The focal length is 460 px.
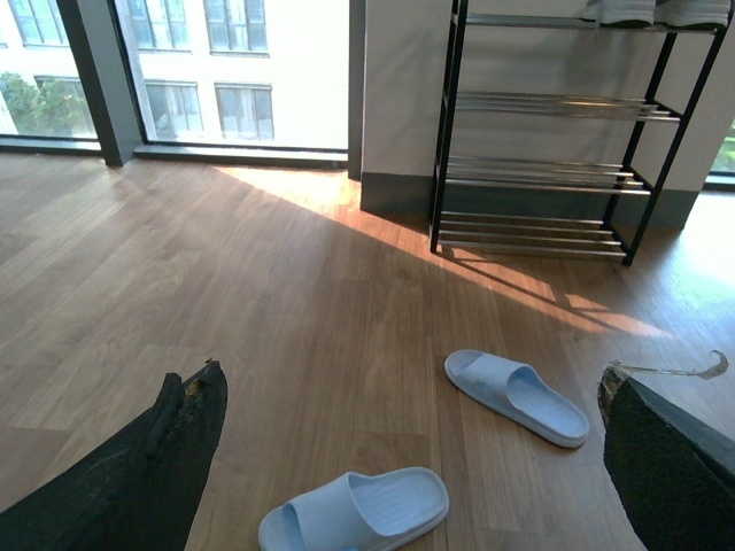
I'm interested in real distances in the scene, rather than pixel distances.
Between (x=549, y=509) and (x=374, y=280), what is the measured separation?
1.883ft

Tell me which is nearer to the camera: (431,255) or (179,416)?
(179,416)

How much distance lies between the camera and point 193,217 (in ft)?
4.291

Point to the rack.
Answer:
(541, 126)

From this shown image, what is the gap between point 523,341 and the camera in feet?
2.859

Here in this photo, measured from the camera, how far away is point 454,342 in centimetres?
86.5

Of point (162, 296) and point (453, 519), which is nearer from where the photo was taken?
point (453, 519)

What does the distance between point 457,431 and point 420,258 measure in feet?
1.628

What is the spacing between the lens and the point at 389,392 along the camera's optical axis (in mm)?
771

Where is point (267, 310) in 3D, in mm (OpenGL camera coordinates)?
(-205, -60, -943)

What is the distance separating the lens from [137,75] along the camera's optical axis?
1.648 meters

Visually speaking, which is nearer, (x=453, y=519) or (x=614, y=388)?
(x=614, y=388)

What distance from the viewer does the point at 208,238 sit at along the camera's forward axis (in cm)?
120.4

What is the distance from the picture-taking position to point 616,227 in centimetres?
130.0

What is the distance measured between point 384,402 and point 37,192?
1.392m

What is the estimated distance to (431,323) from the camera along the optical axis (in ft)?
2.993

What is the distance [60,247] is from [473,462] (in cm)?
112.0

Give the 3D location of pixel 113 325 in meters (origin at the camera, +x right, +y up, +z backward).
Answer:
(-0.504, -0.088, -0.904)
